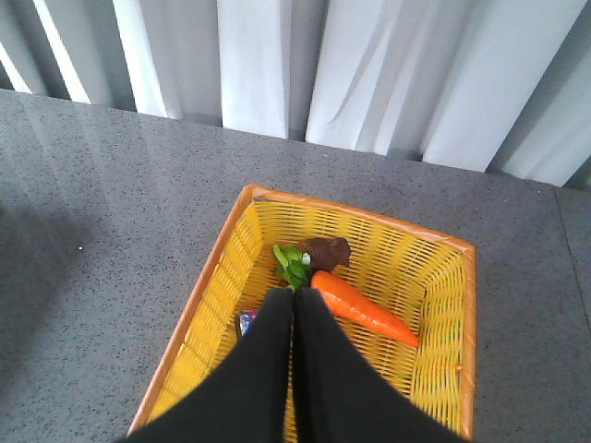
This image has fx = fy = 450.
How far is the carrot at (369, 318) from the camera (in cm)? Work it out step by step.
True size ~ 12.9 cm
Endpoints: (312, 279), (408, 345)
Size in the image = sqrt((408 - 312)**2 + (345 - 279)**2) = 116 px
Depth = focal length * true size / size in the image = 450 * 12.9 / 116 = 50.0 cm
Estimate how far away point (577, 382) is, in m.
0.52
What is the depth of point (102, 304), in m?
0.52
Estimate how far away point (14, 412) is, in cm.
44.6
